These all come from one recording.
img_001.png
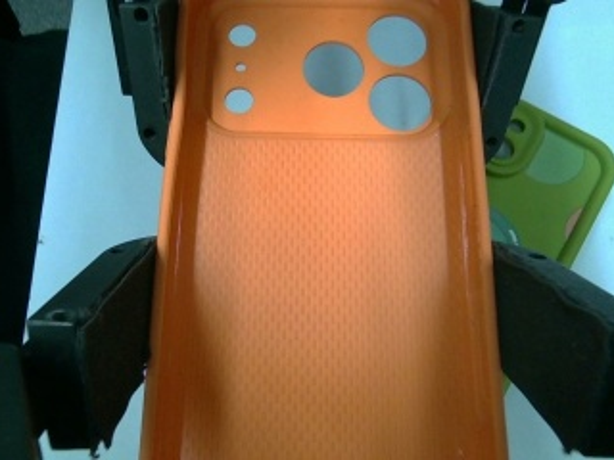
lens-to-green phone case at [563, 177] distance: 192 mm.
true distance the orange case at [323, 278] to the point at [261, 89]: 47 mm.
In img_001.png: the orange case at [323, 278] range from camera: 90 mm.
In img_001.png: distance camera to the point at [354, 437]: 82 mm.
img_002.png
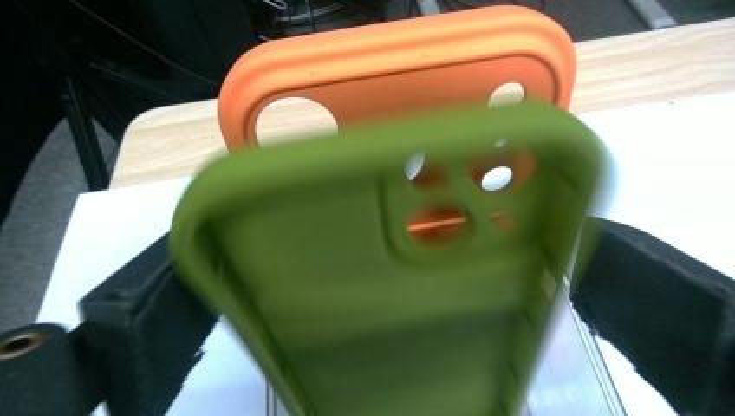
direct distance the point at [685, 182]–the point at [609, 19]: 1435 mm.
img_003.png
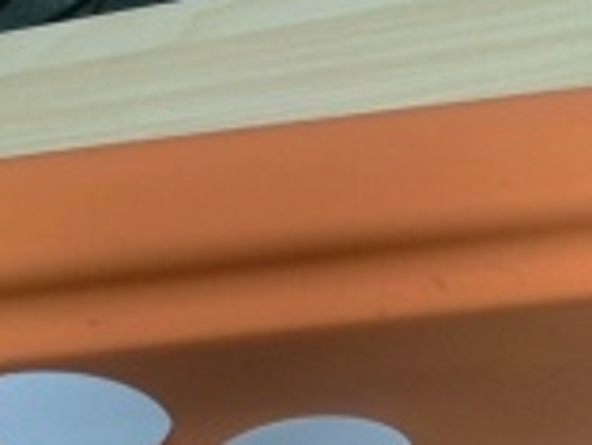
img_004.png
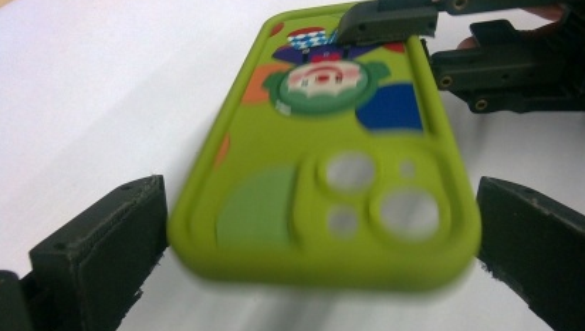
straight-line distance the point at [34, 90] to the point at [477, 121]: 343 mm.
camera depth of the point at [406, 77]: 125 mm.
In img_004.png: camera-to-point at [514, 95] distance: 143 mm.
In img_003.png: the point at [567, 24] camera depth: 294 mm.
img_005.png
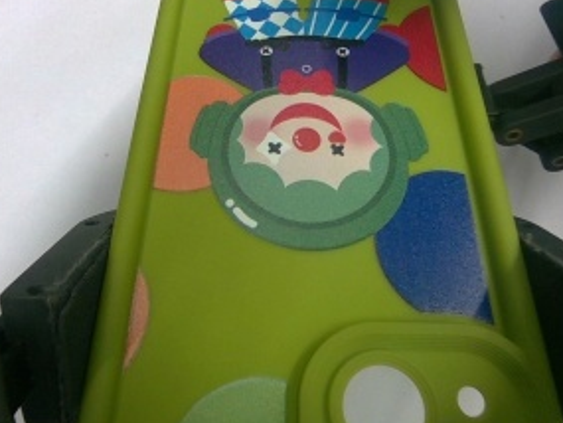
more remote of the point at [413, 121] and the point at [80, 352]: The point at [413, 121].
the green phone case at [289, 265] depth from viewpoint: 70 mm.
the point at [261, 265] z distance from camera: 69 mm.
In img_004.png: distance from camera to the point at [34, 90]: 231 mm.
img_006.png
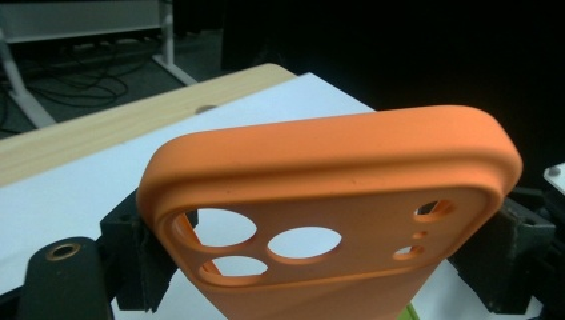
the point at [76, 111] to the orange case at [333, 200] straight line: 1618 mm.
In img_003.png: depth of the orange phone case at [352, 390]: 61 mm.
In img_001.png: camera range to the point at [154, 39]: 81 mm.
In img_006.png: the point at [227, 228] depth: 292 mm.
